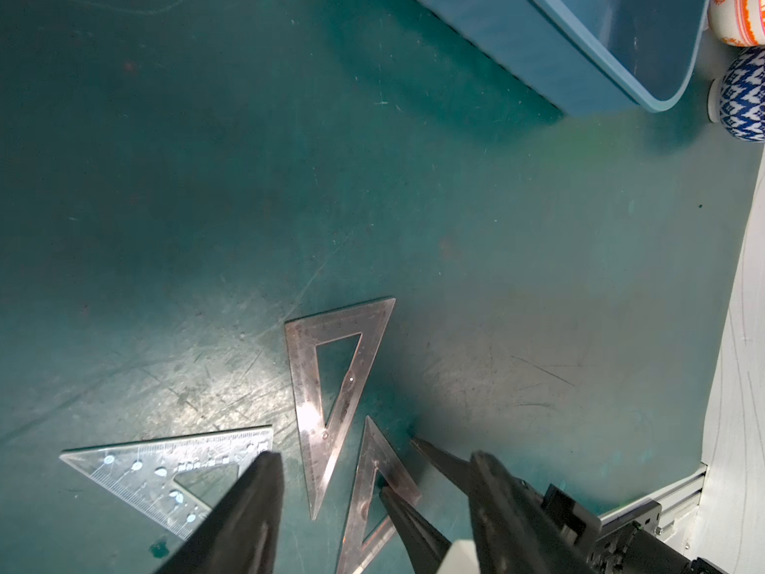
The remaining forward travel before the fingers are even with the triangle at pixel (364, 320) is eleven centimetres.
